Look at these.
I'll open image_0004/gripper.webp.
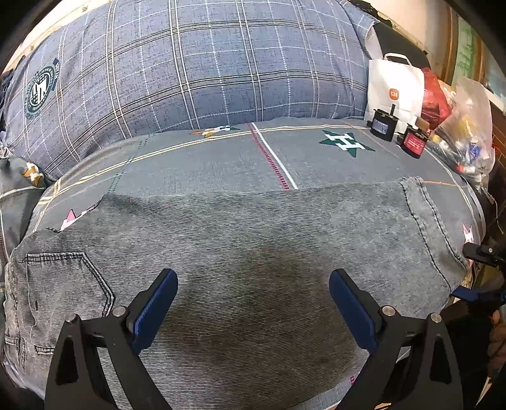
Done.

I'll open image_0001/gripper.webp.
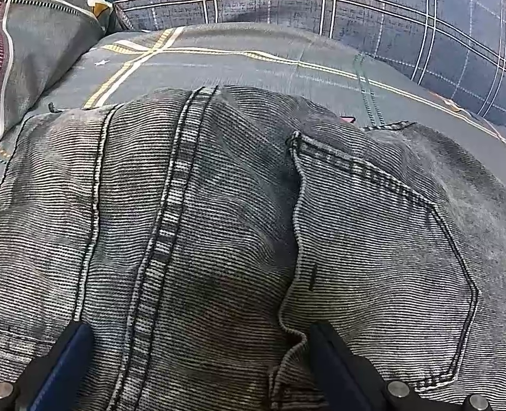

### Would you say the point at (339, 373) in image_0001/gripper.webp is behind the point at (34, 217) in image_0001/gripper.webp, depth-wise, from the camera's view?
no

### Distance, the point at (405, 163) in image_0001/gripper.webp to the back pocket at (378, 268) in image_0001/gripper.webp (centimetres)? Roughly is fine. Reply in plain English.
The distance is about 7 centimetres.

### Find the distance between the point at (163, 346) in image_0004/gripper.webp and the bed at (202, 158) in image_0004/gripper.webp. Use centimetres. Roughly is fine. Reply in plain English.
About 24 centimetres, straight-line.

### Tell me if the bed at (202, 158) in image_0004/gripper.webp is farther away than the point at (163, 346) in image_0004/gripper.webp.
yes

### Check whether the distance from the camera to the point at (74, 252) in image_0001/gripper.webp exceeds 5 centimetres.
yes

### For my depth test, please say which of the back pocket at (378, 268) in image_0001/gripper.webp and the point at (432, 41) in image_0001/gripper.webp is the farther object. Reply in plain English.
I'd go with the point at (432, 41) in image_0001/gripper.webp.

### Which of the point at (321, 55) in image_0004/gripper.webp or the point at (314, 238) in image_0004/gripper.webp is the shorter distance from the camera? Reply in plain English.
That's the point at (314, 238) in image_0004/gripper.webp.

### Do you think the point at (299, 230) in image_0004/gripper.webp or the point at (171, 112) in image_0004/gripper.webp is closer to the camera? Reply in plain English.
The point at (299, 230) in image_0004/gripper.webp sits closer.

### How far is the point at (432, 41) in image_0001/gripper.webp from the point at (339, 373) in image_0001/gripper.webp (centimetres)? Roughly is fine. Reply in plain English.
Straight line: 47 centimetres.

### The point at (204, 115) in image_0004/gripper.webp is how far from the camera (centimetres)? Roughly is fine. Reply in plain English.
About 38 centimetres.

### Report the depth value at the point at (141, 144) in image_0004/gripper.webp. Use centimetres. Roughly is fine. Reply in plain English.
33 centimetres or so.

